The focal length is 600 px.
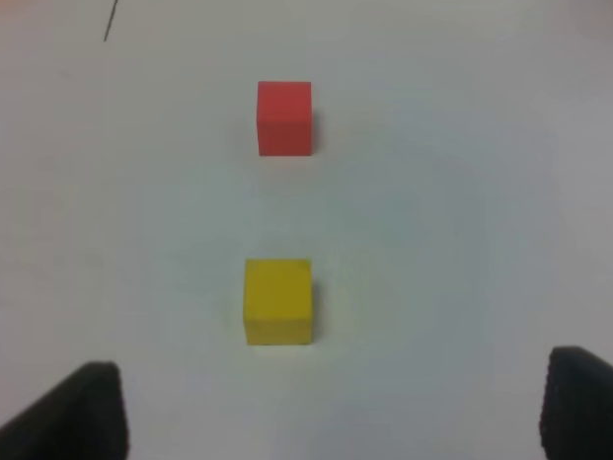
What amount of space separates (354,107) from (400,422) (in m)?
0.26

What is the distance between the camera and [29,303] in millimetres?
387

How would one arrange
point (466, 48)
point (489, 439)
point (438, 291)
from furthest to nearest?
point (466, 48) > point (438, 291) > point (489, 439)

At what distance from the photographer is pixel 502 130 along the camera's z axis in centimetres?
48.7

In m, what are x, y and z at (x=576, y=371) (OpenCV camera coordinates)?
(0.047, 0.024, 0.104)

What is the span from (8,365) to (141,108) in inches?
8.91

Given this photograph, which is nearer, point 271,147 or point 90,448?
point 90,448

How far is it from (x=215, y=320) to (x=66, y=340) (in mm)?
91

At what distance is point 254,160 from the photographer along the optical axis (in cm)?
46.2

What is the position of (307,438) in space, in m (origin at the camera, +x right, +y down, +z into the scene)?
(0.001, 0.118, 0.341)

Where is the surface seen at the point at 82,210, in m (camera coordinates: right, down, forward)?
(-0.159, -0.014, 0.431)

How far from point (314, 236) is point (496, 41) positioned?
10.81 inches

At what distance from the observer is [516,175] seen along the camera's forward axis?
46.0 centimetres

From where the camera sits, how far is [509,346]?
377mm

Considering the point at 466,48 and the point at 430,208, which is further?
the point at 466,48

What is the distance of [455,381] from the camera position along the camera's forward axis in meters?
0.36

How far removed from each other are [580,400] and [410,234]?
1.064 feet

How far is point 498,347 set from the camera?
0.38 m

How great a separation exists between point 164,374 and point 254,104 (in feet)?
0.78

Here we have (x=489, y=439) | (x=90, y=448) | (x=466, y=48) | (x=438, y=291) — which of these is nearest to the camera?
(x=90, y=448)

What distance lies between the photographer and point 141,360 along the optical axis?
0.37m

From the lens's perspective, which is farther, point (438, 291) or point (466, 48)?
point (466, 48)

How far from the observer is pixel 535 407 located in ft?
1.17
